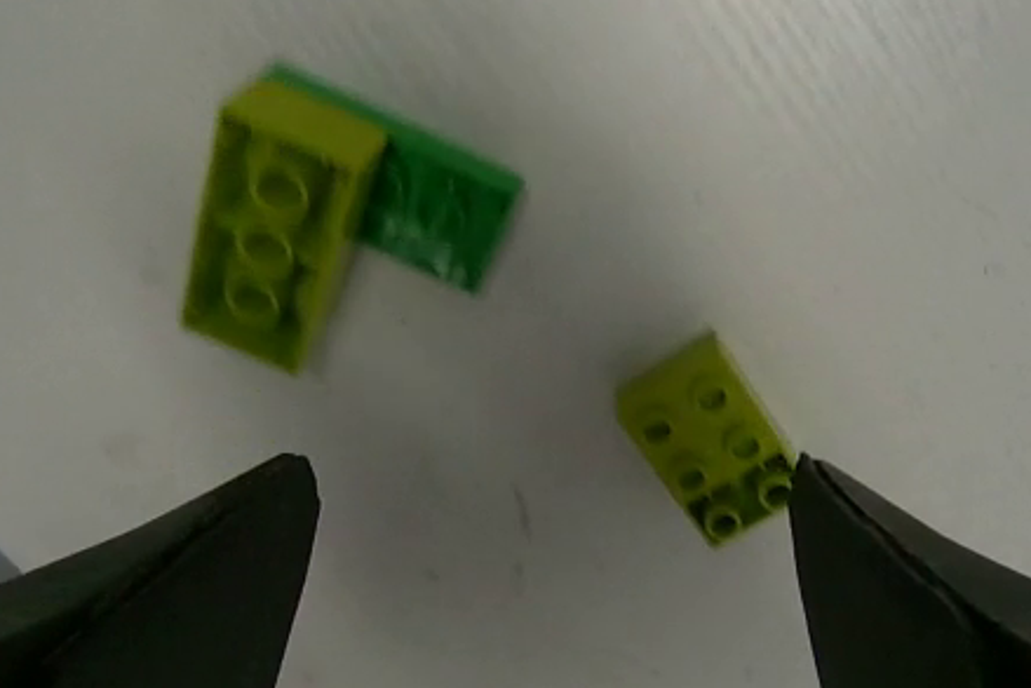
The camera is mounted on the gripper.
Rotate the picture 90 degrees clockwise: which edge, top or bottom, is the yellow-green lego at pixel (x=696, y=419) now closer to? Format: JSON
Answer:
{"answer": "bottom"}
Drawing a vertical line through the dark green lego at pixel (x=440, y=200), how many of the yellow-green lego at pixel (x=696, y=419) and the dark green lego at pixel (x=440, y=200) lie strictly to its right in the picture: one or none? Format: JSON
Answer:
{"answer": "one"}
